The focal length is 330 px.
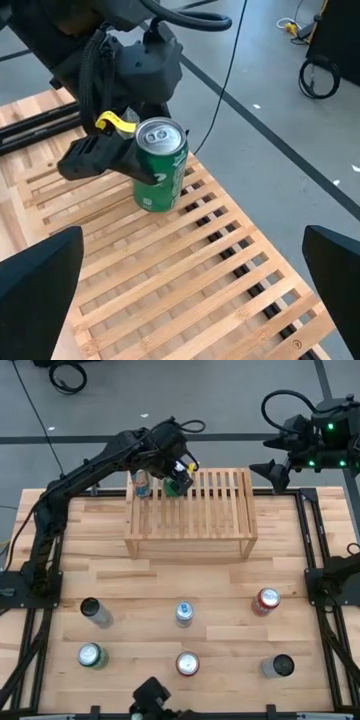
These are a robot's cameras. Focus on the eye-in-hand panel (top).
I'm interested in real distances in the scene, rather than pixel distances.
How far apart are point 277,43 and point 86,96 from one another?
272.1 cm

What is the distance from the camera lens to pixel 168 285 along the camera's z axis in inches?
14.94

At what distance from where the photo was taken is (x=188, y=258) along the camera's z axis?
0.40m

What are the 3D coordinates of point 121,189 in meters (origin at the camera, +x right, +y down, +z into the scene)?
(-0.084, 0.014, 0.463)

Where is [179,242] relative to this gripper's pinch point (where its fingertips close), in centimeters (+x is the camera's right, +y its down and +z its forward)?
(-0.7, 6.0, 30.4)

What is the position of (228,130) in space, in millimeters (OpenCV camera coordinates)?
(293, -301, 2008)

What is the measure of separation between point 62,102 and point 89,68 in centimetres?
61.9

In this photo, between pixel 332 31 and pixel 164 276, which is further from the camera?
pixel 332 31

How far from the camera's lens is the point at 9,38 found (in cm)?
269.6

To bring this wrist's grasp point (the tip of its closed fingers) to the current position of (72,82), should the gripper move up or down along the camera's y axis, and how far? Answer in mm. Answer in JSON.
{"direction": "up", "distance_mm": 108}

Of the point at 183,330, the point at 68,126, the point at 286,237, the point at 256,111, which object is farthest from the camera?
the point at 256,111

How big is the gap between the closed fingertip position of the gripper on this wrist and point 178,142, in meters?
0.26

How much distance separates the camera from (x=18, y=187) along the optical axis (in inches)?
18.22

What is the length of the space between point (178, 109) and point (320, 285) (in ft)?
6.90

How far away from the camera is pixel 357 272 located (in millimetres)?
83

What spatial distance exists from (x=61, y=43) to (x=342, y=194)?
172.3 cm

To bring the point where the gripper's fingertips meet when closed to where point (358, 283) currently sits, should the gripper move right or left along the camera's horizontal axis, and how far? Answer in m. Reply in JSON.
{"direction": "right", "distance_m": 0.038}

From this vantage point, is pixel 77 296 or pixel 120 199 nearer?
pixel 77 296

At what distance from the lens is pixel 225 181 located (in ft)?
5.73

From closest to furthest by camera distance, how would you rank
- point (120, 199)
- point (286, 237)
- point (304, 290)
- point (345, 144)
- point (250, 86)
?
point (304, 290), point (120, 199), point (286, 237), point (345, 144), point (250, 86)

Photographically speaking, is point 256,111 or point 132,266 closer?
point 132,266

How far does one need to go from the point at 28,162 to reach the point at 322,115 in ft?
6.23

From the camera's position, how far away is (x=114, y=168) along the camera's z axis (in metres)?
0.31

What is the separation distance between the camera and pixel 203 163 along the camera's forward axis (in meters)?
1.83

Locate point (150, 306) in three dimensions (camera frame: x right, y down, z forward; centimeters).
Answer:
(-3.3, 14.0, 35.9)

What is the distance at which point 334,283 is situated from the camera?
0.301 feet

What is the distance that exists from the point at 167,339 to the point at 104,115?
0.24 meters
